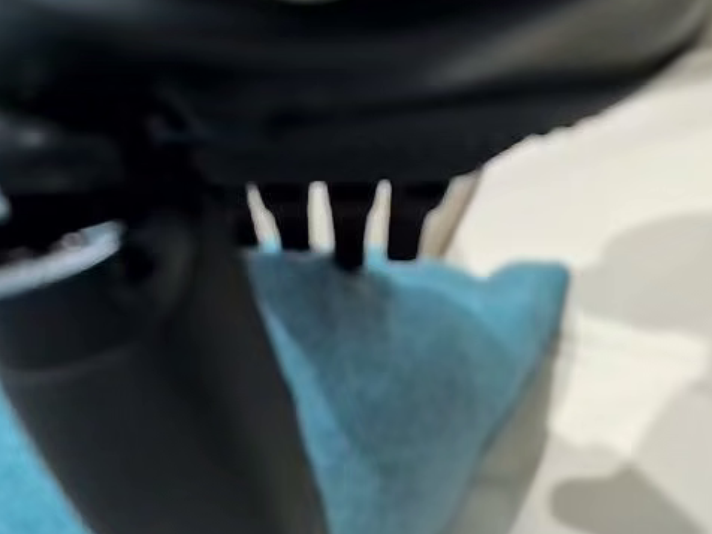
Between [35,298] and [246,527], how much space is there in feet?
0.15

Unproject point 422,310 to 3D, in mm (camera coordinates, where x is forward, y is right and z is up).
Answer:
(175, 26, -17)

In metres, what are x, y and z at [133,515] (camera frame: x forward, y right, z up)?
(0.066, -0.033, -0.037)

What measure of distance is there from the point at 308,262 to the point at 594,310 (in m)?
0.16

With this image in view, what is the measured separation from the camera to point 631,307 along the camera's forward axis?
0.22m

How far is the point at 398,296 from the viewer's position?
6.71 inches

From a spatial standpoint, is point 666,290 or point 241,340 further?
point 666,290

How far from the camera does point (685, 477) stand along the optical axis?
6.89 inches

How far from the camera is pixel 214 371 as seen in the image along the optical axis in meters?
0.06

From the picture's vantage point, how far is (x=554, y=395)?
228 millimetres

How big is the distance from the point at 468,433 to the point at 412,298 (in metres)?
0.06

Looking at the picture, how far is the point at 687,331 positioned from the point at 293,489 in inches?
7.62

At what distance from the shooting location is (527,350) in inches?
8.46

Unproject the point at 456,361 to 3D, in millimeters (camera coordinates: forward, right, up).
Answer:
(177, 39, -37)

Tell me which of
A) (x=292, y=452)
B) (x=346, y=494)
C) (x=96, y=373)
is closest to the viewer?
(x=96, y=373)

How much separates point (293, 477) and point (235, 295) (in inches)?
1.35

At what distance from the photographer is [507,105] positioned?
0.06m

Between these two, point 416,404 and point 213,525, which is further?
point 416,404

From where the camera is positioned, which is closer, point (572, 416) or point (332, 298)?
point (332, 298)

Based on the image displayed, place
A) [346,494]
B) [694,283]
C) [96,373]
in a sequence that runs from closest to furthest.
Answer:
[96,373]
[346,494]
[694,283]

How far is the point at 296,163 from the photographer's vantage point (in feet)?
0.22

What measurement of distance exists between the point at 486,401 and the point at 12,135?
0.17m

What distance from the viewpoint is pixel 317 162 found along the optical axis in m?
0.07
